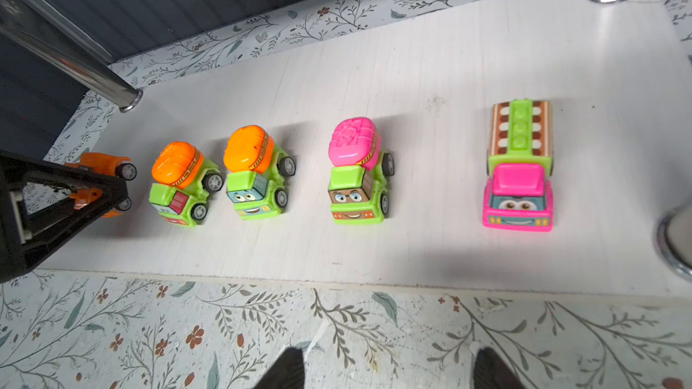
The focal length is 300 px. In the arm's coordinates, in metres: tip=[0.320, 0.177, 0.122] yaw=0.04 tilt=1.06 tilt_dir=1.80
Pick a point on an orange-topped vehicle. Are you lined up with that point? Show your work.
Orange-topped vehicle: pixel (186, 175)
Going straight down, the gripper lands at: (445, 377)
Gap right in the image ≈ -0.147 m
Gap up in the image ≈ 0.110 m
Image right, in the arm's axes = (cos(yaw), sin(yaw)) = (cos(0.04), sin(0.04)) = (0.999, 0.040)
Image up, in the arm's axes = (-sin(yaw), cos(yaw)) = (-0.040, 0.999)
Move = gap right * image right + gap up * image up = -0.147 * (0.999, 0.040) + 0.110 * (-0.040, 0.999) = (-0.151, 0.104) m
New position = tip + move = (0.320, 0.177) + (-0.151, 0.104) = (0.169, 0.281) m
Length of the move = sqrt((-0.151)^2 + 0.104^2) = 0.183 m
Lined up (within 0.02 m)? 0.183 >= 0.02, so no
